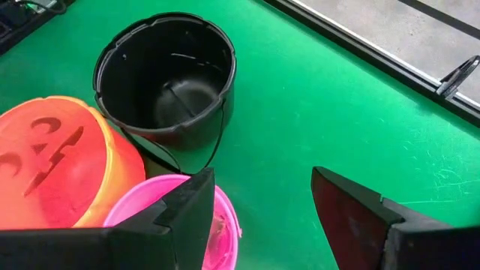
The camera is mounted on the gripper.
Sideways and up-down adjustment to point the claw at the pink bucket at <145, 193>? Left by 12.7 centimeters / down by 10.9 centimeters
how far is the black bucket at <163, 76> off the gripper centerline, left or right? Left by 14.7 centimeters
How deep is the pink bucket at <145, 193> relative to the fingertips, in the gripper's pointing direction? Around 14.8 centimeters
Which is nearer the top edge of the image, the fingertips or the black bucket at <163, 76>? The black bucket at <163, 76>
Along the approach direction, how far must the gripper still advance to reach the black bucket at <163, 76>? Around 32.2 centimeters
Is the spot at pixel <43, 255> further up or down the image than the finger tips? Down
